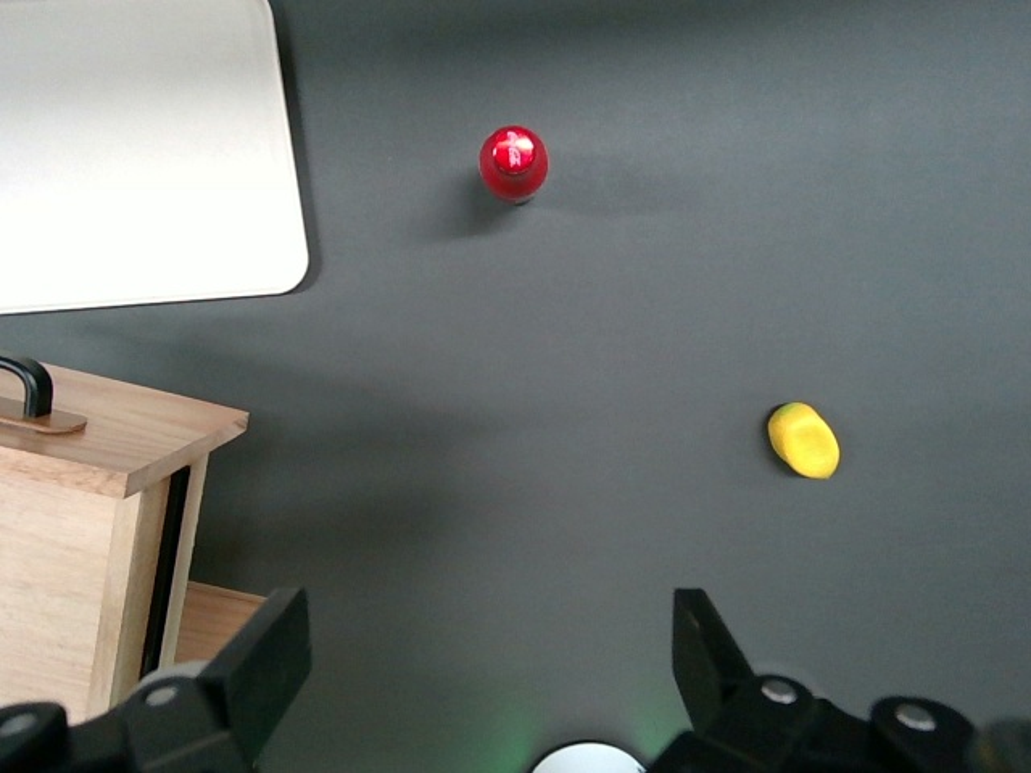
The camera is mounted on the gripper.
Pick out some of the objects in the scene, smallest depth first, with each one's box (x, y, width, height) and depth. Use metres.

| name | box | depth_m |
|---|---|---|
| red ball | [478, 126, 71, 79] | 0.387 |
| wooden box | [0, 366, 248, 355] | 0.421 |
| white board | [0, 0, 308, 312] | 0.556 |
| yellow lemon | [768, 403, 71, 75] | 0.594 |

